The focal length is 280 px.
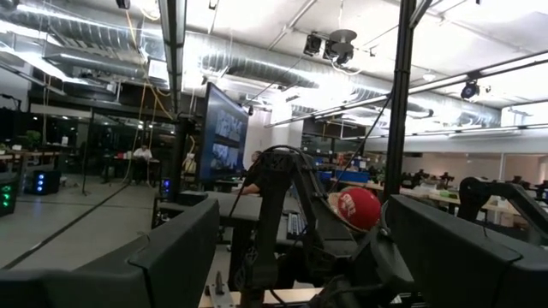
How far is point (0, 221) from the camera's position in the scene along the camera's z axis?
12.351ft

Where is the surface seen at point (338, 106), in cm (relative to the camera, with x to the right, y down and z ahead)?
(127.3, -101.5, 562.1)

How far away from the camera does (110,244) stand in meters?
3.39

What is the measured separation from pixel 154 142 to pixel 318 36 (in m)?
4.19

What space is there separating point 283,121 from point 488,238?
19.300 ft

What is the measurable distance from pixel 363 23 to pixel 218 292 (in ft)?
11.98

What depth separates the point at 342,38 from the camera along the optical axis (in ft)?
12.06

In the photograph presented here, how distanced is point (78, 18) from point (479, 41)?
203.86 inches

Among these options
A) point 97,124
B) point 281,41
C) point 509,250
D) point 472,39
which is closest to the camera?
point 509,250

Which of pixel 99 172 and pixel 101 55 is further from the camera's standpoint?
pixel 99 172

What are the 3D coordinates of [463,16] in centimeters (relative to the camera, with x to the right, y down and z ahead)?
(211.4, -157.5, 307.9)

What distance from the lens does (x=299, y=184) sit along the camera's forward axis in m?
0.51

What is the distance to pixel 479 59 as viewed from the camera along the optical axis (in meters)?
3.84

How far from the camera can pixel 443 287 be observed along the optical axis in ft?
0.25

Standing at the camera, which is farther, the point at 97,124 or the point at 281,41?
the point at 97,124

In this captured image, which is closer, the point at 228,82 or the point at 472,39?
the point at 472,39

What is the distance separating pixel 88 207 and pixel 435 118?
21.931 ft

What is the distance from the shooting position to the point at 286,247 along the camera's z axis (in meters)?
1.17

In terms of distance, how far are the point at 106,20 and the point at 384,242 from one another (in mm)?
4536

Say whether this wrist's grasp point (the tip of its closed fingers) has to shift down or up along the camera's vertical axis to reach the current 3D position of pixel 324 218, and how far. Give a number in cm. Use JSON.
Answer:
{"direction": "down", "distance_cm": 8.2}

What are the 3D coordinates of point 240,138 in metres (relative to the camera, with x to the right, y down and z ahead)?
(-0.210, -0.107, 1.629)

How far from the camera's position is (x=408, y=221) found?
9.2cm

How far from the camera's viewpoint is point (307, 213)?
46.2 centimetres

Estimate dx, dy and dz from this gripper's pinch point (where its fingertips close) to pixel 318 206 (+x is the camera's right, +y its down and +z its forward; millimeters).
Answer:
(63, 66, 360)

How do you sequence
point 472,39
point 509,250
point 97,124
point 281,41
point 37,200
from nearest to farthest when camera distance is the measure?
point 509,250, point 472,39, point 281,41, point 37,200, point 97,124

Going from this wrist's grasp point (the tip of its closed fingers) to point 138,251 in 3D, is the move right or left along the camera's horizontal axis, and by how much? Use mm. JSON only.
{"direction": "left", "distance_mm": 42}

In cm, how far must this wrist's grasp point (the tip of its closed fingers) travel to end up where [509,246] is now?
6.4
